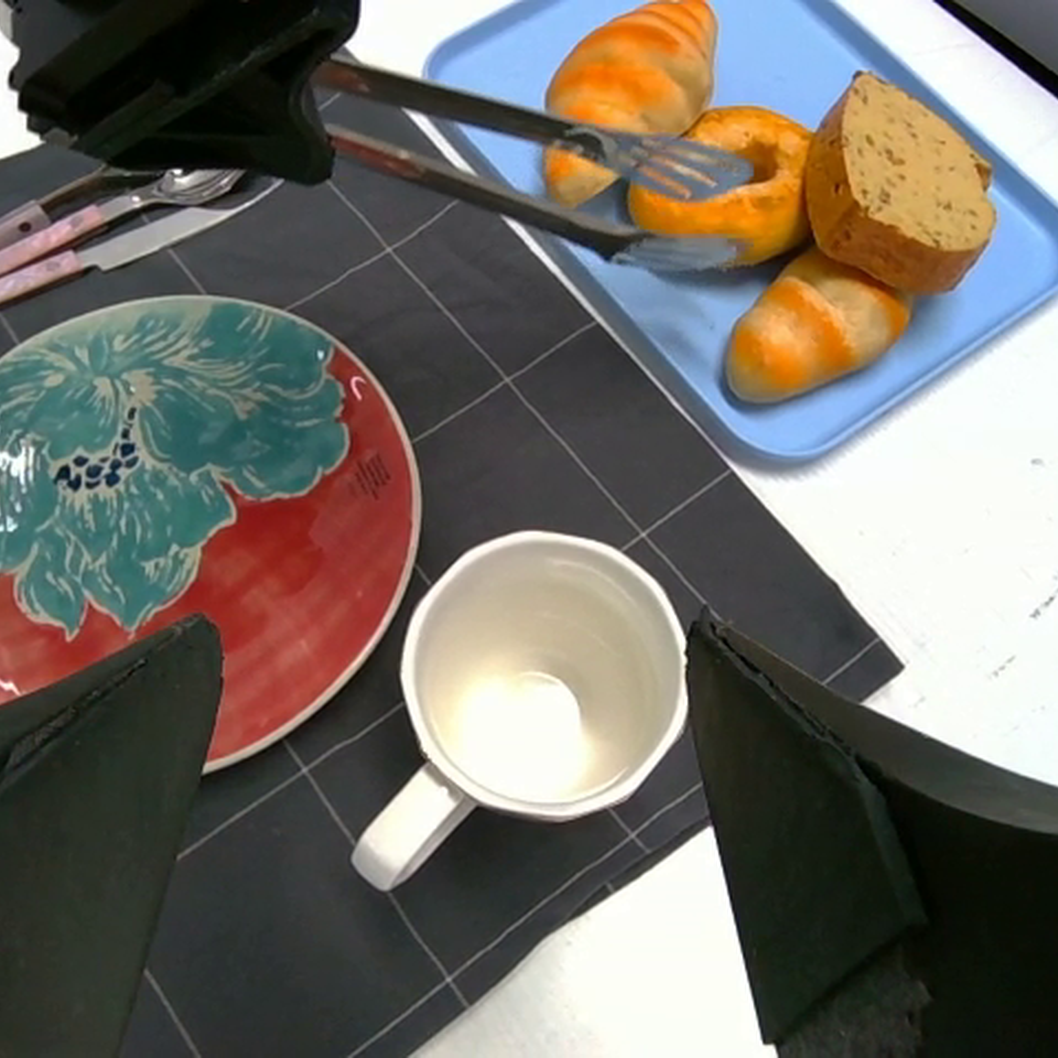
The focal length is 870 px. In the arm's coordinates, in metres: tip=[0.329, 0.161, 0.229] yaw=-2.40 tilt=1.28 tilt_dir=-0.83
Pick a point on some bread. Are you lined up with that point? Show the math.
Bread: pixel (893, 186)
Going straight down, the gripper lands at: (463, 751)
Error right in the picture ≈ 0.179 m
Error up in the picture ≈ 0.243 m
Picture right, in the arm's axes = (cos(yaw), sin(yaw)) = (cos(-2.40), sin(-2.40)) = (-0.737, -0.675)
Picture up, in the arm's axes = (-sin(yaw), cos(yaw)) = (0.675, -0.737)
Move = error right * picture right + error up * picture up = 0.179 * (-0.737, -0.675) + 0.243 * (0.675, -0.737) = (0.032, -0.300) m
Goal = tip + move = (0.329, 0.161) + (0.032, -0.300) = (0.361, -0.139) m
Distance to move = sqrt(0.032^2 + (-0.300)^2) = 0.302 m
Lined up (within 0.02 m)? 0.302 >= 0.02, so no
